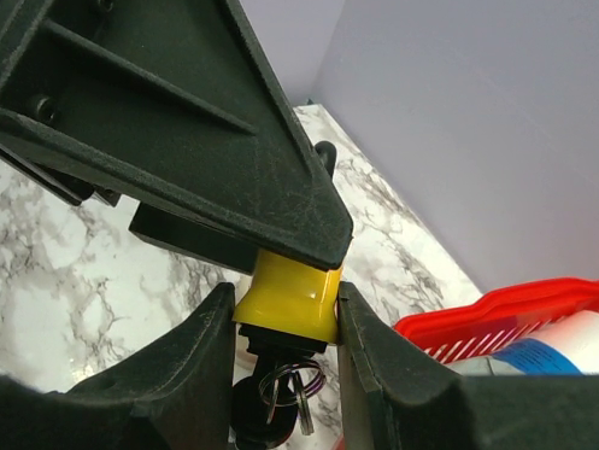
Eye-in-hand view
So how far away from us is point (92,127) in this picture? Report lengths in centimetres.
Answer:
10.7 cm.
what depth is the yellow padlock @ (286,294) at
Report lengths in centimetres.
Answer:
12.0 cm.
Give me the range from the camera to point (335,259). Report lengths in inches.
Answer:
4.3 in.
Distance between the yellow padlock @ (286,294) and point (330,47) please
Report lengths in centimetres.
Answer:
81.7 cm.
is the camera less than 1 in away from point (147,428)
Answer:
No.
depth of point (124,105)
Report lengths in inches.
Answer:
4.3 in.
